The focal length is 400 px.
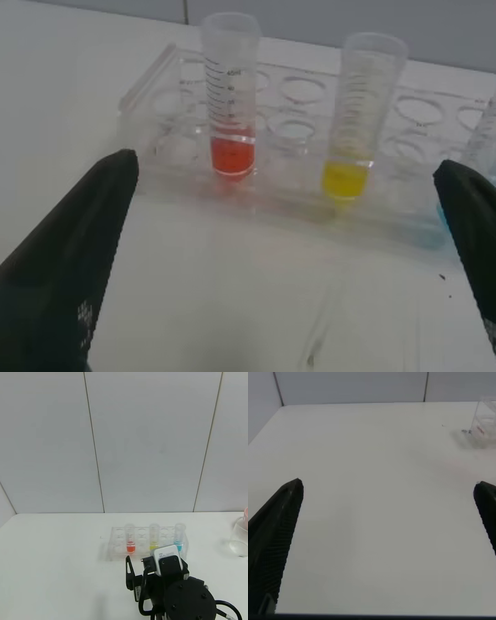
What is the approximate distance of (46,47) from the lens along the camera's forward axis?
0.452 metres

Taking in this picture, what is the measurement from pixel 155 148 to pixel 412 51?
286 millimetres

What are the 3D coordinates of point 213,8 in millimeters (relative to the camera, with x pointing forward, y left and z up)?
(448, 38, 197)

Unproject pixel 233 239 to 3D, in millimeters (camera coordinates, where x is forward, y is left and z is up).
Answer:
(268, 9, -35)

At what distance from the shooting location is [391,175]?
0.298 meters

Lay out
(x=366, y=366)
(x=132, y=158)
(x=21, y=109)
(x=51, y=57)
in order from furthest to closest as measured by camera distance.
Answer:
(x=51, y=57)
(x=21, y=109)
(x=366, y=366)
(x=132, y=158)

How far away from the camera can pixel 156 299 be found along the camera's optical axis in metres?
0.242

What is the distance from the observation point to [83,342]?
86 mm

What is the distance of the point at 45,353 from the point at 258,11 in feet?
1.403

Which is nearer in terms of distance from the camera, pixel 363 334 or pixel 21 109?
pixel 363 334

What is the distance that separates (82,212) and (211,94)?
5.67 inches

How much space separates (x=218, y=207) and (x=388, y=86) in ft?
0.454

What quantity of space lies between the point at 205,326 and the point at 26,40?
1.354 feet

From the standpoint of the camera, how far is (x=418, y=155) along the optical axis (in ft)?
1.050

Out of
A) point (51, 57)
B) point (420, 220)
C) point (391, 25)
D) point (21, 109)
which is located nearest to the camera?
point (420, 220)

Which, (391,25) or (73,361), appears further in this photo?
(391,25)

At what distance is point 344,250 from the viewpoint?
0.847 feet

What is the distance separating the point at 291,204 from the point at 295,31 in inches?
9.46

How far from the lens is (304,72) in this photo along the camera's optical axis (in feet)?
1.307

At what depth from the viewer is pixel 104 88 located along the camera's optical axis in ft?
1.302

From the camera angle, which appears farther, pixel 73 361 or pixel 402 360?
pixel 402 360

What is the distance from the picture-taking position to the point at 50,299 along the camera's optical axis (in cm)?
7.3

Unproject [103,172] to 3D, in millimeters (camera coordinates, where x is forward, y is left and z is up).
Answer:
(107, 38, 3)
